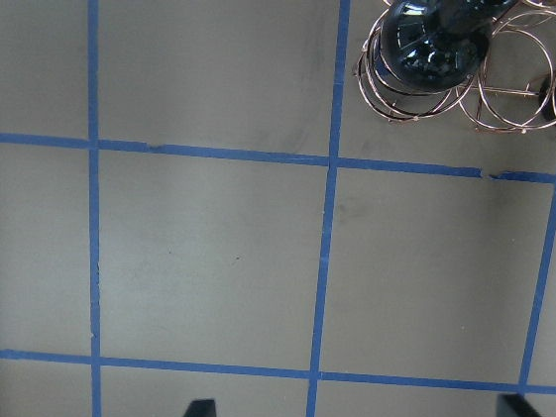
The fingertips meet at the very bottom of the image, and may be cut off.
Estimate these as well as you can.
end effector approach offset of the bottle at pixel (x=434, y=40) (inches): 5
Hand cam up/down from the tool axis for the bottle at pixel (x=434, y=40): up
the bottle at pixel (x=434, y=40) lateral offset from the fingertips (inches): 2 right
